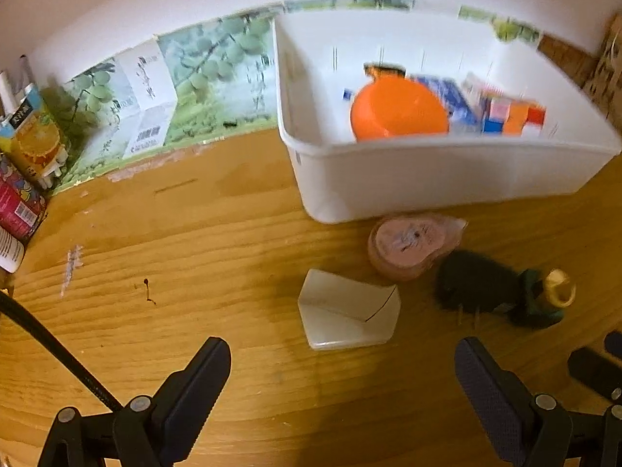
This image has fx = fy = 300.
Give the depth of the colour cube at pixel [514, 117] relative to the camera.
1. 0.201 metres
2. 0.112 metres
1
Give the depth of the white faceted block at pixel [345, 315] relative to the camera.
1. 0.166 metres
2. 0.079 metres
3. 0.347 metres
1
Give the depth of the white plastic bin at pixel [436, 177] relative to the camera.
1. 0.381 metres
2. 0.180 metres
2
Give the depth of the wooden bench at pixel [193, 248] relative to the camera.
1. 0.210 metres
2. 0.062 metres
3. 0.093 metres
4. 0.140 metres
1
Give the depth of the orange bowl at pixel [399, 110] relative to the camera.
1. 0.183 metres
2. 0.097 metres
1
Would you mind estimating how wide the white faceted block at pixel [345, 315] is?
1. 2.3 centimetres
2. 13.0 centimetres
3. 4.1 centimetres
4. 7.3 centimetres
3
